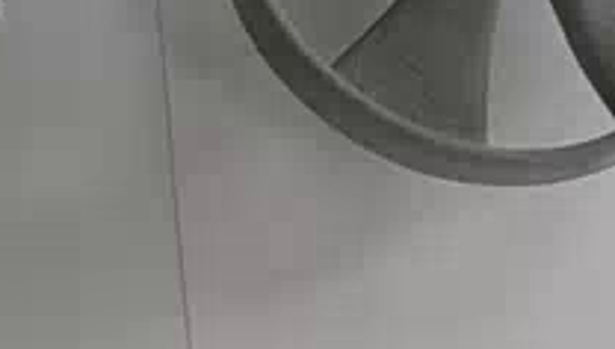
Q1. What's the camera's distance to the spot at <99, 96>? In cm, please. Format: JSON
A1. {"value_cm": 41.7}

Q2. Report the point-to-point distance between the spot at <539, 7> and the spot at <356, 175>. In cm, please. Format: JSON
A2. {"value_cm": 16.3}

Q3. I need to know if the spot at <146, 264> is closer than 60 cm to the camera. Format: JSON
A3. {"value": true}

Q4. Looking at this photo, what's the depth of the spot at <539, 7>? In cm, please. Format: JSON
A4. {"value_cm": 42.6}

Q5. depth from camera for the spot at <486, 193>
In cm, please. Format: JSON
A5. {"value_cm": 41.3}

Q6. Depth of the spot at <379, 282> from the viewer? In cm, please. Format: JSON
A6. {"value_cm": 40.7}

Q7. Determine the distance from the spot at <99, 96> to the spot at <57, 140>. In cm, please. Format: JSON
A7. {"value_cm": 4.0}

